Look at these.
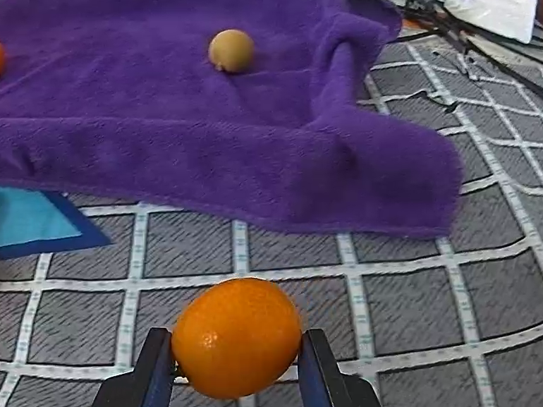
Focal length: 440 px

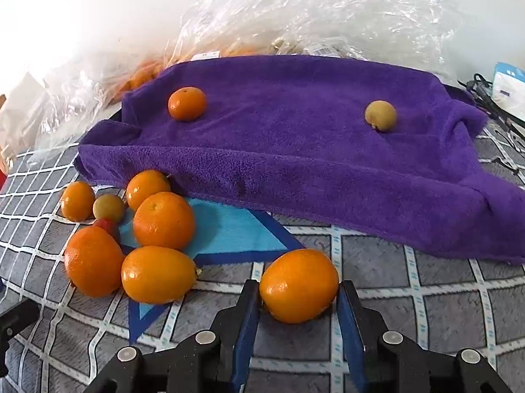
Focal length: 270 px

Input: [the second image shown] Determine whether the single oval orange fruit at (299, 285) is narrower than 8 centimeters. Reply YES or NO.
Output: YES
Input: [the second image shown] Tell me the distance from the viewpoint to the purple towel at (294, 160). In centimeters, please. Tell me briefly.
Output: Depth: 13.8 centimeters.
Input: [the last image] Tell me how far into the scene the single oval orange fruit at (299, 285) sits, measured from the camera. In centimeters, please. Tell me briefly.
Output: 10.4 centimeters, roughly.
